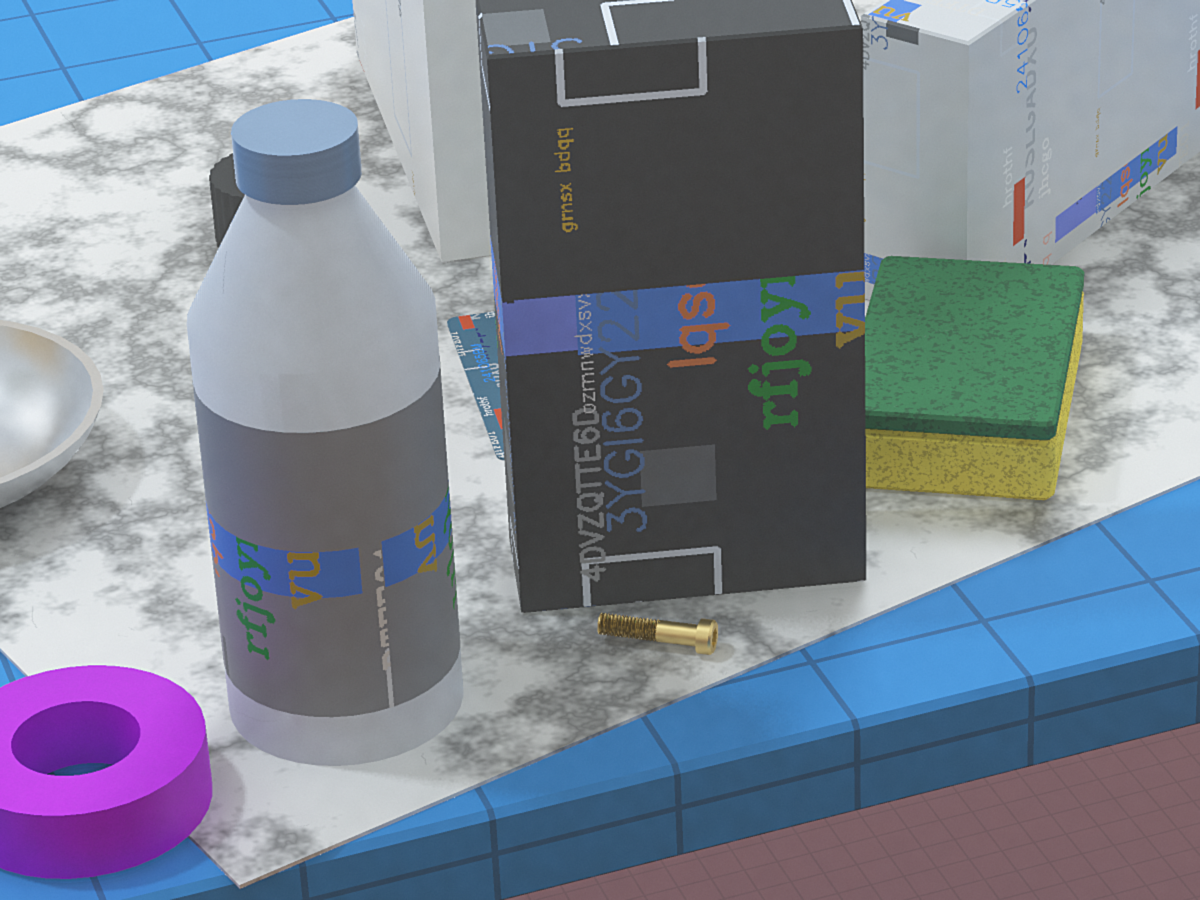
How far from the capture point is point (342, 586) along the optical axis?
36.87 inches

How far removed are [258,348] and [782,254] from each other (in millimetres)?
145

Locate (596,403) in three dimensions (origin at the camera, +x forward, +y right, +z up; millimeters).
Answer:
(989, -1, 12)

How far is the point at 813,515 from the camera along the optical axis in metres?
1.01

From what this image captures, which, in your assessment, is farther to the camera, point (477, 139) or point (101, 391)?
point (477, 139)

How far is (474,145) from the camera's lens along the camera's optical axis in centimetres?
117.3

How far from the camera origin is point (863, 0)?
1.35 m

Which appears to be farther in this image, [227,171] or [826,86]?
[227,171]

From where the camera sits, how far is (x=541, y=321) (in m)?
0.97

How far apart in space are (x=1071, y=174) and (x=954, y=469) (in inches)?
5.86

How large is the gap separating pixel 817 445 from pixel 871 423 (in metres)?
0.06

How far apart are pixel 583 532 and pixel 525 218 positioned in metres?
0.10

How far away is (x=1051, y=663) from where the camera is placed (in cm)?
99.2

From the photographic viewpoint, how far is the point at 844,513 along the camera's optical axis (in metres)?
1.01

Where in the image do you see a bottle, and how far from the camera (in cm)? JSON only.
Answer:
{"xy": [324, 456], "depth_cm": 91.7}

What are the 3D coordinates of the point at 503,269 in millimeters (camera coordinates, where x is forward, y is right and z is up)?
(966, -24, 45)

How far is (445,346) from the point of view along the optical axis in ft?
3.76

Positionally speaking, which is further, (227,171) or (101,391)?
(227,171)
